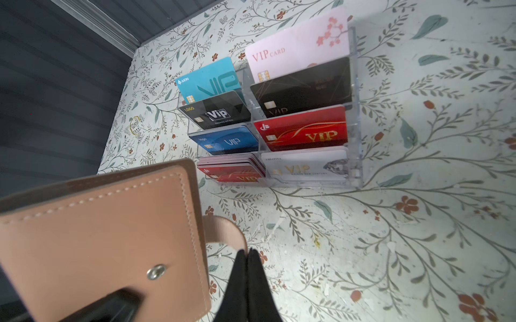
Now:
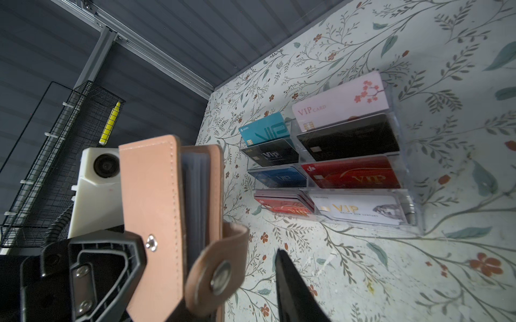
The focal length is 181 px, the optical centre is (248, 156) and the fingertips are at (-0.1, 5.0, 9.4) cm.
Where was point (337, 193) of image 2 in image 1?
[290, 152]
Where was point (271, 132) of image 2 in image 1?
[218, 85]
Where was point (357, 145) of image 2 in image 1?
[313, 98]
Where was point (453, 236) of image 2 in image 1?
[384, 185]
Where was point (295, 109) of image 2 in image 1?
[249, 53]
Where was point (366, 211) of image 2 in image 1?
[317, 169]
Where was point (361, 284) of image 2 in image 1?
[308, 240]
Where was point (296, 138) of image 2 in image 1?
[249, 90]
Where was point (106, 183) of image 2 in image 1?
out of view
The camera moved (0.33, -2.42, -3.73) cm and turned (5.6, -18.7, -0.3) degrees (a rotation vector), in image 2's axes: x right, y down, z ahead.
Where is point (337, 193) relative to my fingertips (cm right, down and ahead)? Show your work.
In image 1: (290, 152)
Lens distortion: small
Corrected for the turn = (290, 152) rotated by (-5.6, 18.7, 0.3) degrees = (360, 171)
Shift in x = 360 − 337 = 23 px
Pixels from centre = 360 − 248 = 112 px
Depth = (focal length × move right − pixels from centre × move ahead) ÷ shift = (181 × 0.33 − 112 × (-3.73)) ÷ 23 = (59.73 − (-417.76)) ÷ 23 = 477.49 ÷ 23 = 20.8 cm
Right of the camera ≈ 10.3 cm
Down from the camera ≈ 3.9 cm
Offset = (right, down, depth) − fingertips = (10.3, 3.9, 20.8) − (-0.1, 5.0, 9.4) = (10.4, -1.1, 11.4) cm
Would closing now pinch that exact spot? no
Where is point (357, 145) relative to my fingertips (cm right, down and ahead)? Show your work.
In image 1: (313, 98)
Lens distortion: small, but non-square pixels can throw off triangulation
Estimated depth ≈ 18.3 cm
Right of the camera = (x − centre x) × depth ÷ focal length = (357 − 248) × 18.3 ÷ 181 = 11.0 cm
Down from the camera = (y − centre y) × depth ÷ focal length = (145 − 156) × 18.3 ÷ 181 = -1.1 cm
Offset = (right, down, depth) − fingertips = (11.0, -1.1, 18.3) − (-0.1, 5.0, 9.4) = (11.1, -6.1, 8.9) cm
Would closing now pinch that exact spot? no
